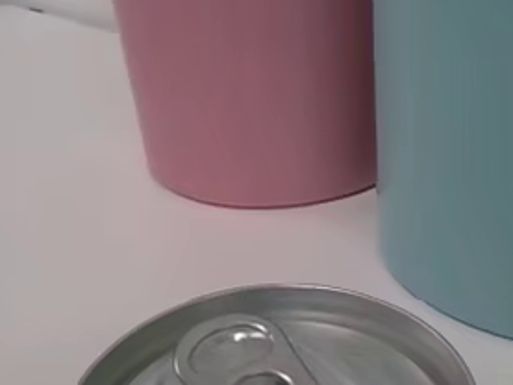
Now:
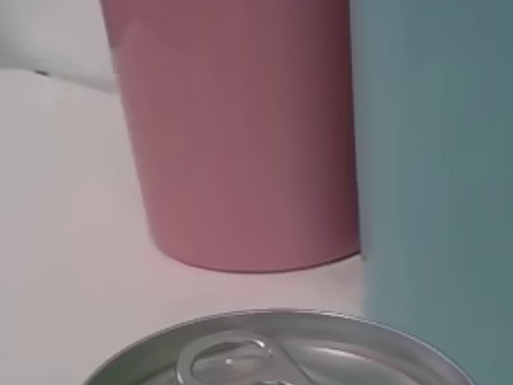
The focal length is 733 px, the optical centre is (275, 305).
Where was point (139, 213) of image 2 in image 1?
[141, 150]
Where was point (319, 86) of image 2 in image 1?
[335, 3]
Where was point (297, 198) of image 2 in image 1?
[309, 128]
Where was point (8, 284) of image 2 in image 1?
[3, 220]
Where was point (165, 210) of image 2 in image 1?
[169, 141]
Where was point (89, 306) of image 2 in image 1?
[89, 242]
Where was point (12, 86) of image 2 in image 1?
[6, 24]
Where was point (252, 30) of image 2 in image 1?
out of view
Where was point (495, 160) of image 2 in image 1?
out of view
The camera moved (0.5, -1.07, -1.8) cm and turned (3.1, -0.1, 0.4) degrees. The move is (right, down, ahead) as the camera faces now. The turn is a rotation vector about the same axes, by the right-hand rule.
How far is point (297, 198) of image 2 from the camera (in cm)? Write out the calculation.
Match in image 1: (309, 128)
Lens distortion: small
Corrected for the turn = (309, 128) rotated by (-3.1, 0.1, -0.4) degrees = (309, 169)
Shift in y = 169 - 198 = -29 px
Pixels from centre = 169 - 305 = -136 px
Depth = (focal length × move down - pixels from centre × move ahead) / shift = (733 × (-1.07) - (-136) × (-1.8)) / (-29) = (-784.31 - 244.8) / (-29) = -1029.11 / (-29) = 35.5 cm
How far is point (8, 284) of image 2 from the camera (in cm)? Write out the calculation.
Match in image 1: (3, 220)
Lens distortion: small
Corrected for the turn = (3, 220) rotated by (-3.1, 0.1, -0.4) degrees = (5, 262)
Shift in y = 262 - 284 = -22 px
Pixels from centre = 262 - 305 = -43 px
Depth = (focal length × move down - pixels from centre × move ahead) / shift = (733 × (-1.07) - (-43) × (-1.8)) / (-22) = (-784.31 - 77.4) / (-22) = -861.71 / (-22) = 39.2 cm
